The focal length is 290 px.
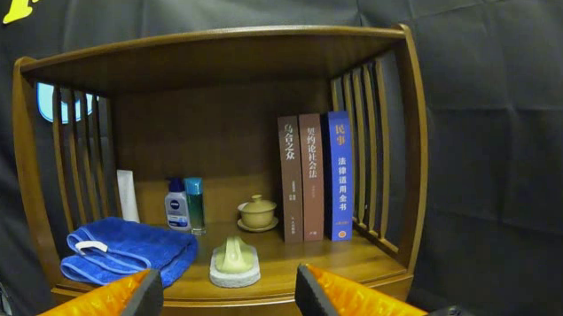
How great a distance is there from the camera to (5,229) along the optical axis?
0.787 m

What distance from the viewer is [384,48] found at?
0.395 metres

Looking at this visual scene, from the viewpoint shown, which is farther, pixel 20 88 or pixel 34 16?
pixel 34 16

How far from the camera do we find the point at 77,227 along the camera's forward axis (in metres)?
0.403

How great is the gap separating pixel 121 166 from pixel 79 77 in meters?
0.309

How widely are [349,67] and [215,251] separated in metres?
0.461

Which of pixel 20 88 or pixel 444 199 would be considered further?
pixel 444 199

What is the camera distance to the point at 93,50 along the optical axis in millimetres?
285

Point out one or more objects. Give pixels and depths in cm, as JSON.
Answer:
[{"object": "countertop", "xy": [336, 258], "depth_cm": 44.5}, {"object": "folded blue towel", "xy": [128, 250], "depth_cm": 35.9}, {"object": "pale brush", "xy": [235, 261], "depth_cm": 37.5}, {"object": "saucer", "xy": [258, 227], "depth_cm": 58.4}, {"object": "white tube", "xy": [128, 195], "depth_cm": 55.3}]

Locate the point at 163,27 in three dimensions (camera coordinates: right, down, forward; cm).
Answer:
(-42.8, -57.4, 93.5)

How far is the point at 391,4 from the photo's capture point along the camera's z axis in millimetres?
990

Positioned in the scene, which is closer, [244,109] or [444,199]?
[244,109]

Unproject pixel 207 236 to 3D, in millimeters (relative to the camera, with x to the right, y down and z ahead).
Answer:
(-149, 189, 566)

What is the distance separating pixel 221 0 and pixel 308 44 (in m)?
0.871

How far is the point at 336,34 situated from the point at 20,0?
149.4 centimetres

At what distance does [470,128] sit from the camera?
2.527 feet

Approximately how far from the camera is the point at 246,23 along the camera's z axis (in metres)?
1.011

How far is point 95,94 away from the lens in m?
0.510
